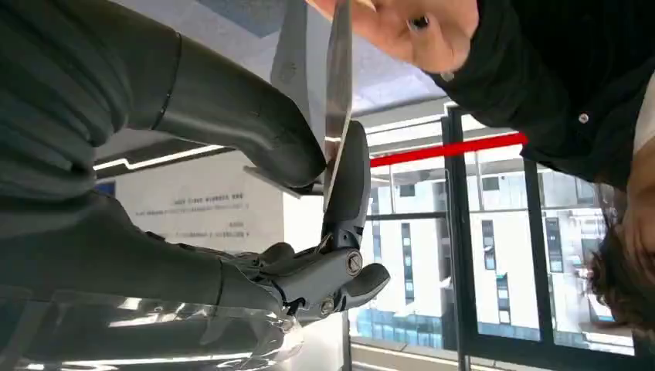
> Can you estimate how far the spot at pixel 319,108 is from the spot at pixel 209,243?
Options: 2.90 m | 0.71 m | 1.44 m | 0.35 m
2.90 m
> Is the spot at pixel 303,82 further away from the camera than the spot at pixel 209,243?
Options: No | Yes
No
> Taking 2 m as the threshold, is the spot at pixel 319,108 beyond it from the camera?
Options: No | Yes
No
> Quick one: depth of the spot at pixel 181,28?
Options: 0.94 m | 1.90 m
1.90 m
